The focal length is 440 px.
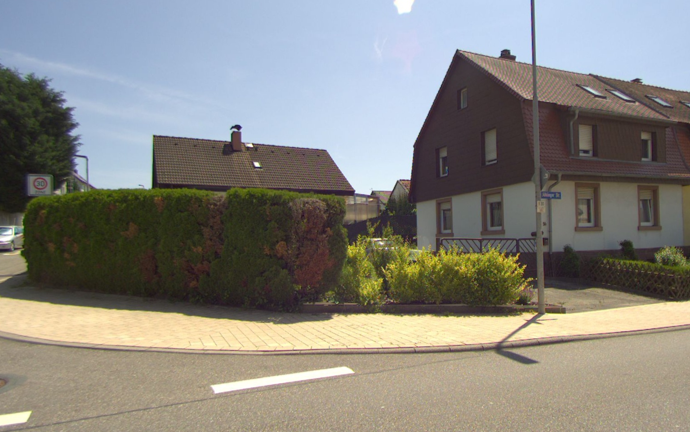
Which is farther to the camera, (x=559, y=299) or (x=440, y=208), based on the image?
(x=440, y=208)

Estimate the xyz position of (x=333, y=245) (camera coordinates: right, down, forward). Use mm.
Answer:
(-220, 560, 8660)

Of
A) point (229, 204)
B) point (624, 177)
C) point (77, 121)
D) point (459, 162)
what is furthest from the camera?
point (77, 121)

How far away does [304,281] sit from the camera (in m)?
8.77

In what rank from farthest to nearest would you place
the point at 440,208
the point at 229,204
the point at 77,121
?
the point at 77,121 → the point at 440,208 → the point at 229,204

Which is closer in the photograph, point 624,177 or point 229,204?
point 229,204

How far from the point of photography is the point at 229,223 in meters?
9.05

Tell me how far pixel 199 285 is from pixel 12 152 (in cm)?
2844

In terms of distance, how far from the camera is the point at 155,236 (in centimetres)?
980

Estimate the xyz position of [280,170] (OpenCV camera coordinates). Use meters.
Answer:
(-4.36, -2.93, 30.67)

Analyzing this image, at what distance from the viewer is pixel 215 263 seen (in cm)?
905

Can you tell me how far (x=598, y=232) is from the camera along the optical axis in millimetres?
17016

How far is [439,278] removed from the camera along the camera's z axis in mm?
9502

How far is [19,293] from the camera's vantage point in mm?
10160

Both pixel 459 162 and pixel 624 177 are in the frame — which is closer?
pixel 624 177

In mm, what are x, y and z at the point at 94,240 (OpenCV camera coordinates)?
(-5675, 537, 10291)

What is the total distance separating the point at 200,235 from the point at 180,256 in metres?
0.61

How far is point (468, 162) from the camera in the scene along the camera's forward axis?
19455mm

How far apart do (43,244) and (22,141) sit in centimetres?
2420

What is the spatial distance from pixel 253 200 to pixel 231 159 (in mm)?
22356

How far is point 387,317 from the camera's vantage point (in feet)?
26.2

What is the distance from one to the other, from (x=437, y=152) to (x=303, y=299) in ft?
49.9

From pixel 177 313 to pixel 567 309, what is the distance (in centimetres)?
811
